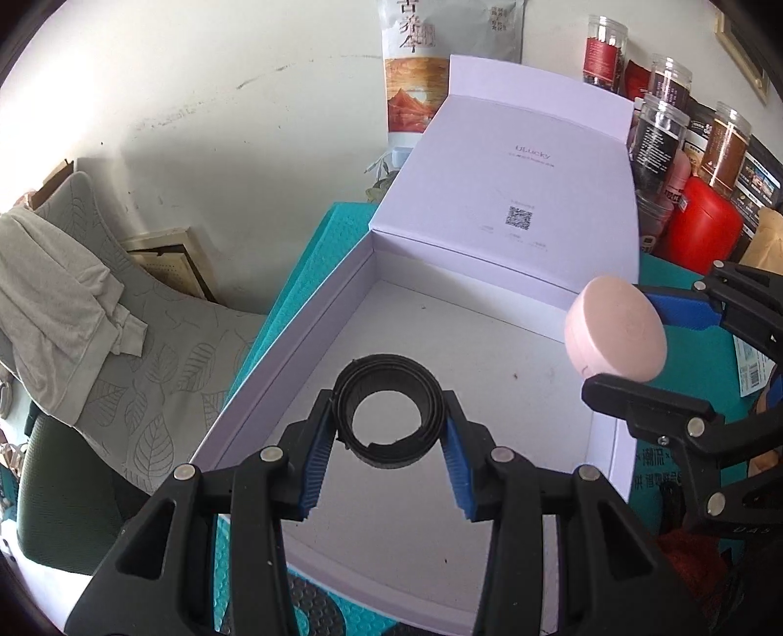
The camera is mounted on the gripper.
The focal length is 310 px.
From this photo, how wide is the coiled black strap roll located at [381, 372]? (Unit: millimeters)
about 41 mm
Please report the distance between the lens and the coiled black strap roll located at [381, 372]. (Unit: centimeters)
about 12 cm
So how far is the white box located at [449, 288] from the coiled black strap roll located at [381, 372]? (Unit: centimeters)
about 14 cm
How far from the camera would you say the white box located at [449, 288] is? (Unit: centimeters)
about 24 cm
